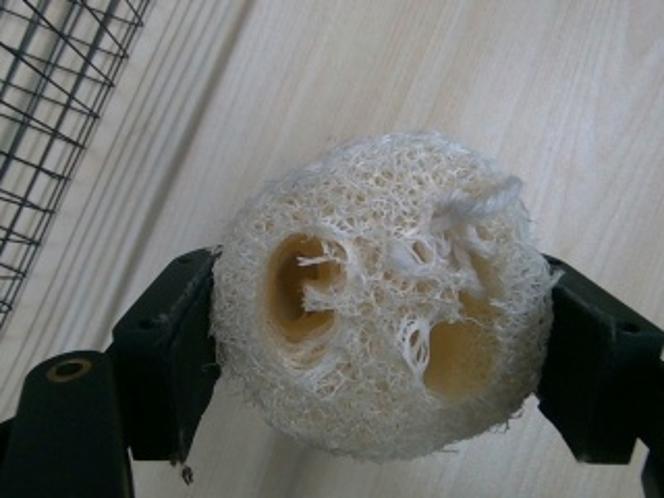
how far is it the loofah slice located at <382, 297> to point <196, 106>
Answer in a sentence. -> The 3D distance between the loofah slice located at <382, 297> and point <196, 106> comes to 13.8 cm.
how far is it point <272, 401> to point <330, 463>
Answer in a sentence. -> The 3D distance between point <272, 401> and point <330, 463> comes to 11.3 cm.
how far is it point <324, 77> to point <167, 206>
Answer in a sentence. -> The 3D distance between point <324, 77> and point <167, 206> comes to 7.8 cm.
